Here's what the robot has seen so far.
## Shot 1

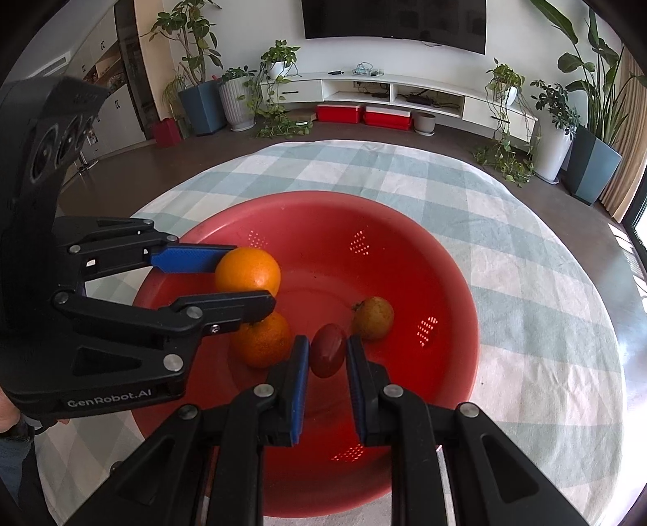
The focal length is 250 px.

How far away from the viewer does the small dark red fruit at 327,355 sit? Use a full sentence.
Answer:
Relative to the camera, the small dark red fruit at 327,355 sits at a depth of 11.1 centimeters.
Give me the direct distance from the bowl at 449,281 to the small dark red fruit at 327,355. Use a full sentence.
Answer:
The estimated distance from the small dark red fruit at 327,355 to the bowl at 449,281 is 7.5 centimeters.
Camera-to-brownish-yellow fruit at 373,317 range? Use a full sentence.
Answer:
Seen from the camera, the brownish-yellow fruit at 373,317 lies at a depth of 14.7 centimeters.
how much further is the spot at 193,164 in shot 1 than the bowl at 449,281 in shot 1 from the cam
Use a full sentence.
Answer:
From the camera, the spot at 193,164 in shot 1 is more distant than the bowl at 449,281 in shot 1 by 150.4 centimeters.
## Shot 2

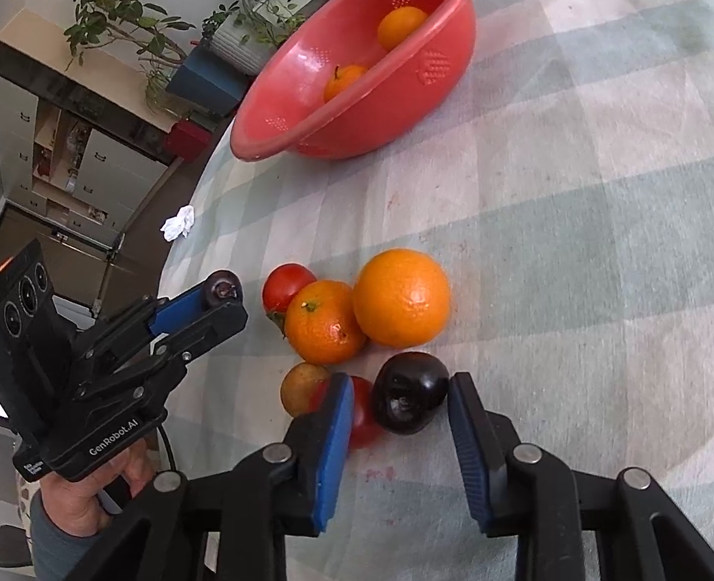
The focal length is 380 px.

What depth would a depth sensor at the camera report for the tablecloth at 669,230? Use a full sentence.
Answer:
In this image, the depth of the tablecloth at 669,230 is roughly 8.9 centimeters.
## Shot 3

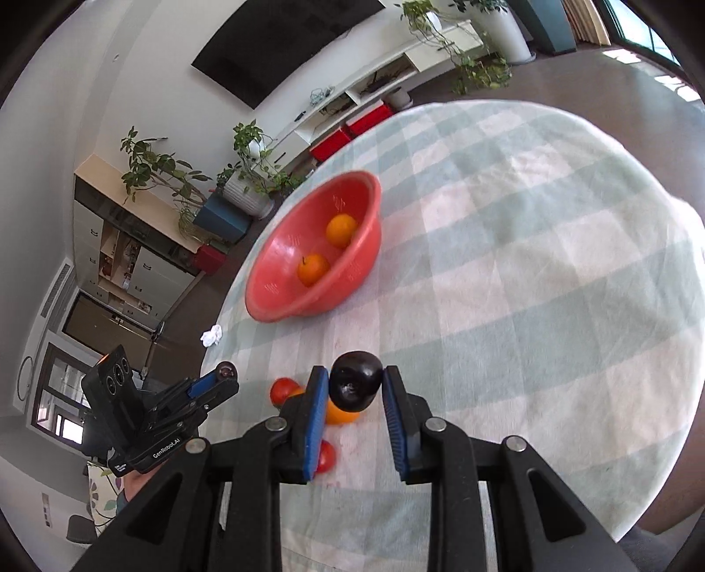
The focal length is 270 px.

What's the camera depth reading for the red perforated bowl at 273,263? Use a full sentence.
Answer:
The estimated depth of the red perforated bowl at 273,263 from the camera is 33.9 centimeters.
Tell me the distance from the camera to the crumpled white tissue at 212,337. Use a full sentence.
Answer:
From the lens, the crumpled white tissue at 212,337 is about 44.4 centimeters away.
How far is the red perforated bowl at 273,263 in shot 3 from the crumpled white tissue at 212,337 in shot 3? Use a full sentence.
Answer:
From the red perforated bowl at 273,263 in shot 3 to the crumpled white tissue at 212,337 in shot 3 it is 21.8 centimeters.
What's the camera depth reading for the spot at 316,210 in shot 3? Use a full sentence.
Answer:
The depth of the spot at 316,210 in shot 3 is 33.8 centimeters.
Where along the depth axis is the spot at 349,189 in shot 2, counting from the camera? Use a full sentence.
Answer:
The scene depth at the spot at 349,189 in shot 2 is 21.4 centimeters.
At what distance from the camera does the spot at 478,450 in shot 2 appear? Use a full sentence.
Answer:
The camera is separated from the spot at 478,450 in shot 2 by 7.3 centimeters.
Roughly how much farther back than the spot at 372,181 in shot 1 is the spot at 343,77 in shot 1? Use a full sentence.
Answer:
With the spot at 372,181 in shot 1 set to zero depth, the spot at 343,77 in shot 1 sits at 114.6 centimeters.
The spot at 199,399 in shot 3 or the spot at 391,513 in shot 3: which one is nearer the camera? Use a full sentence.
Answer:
Looking at the spot at 199,399 in shot 3 and the spot at 391,513 in shot 3, what sits nearer the lens is the spot at 391,513 in shot 3.
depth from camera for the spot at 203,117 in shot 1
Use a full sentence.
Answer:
From where the picture was taken, the spot at 203,117 in shot 1 is about 188.6 centimeters away.
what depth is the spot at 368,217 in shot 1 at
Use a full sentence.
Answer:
The spot at 368,217 in shot 1 has a depth from the camera of 17.1 centimeters.
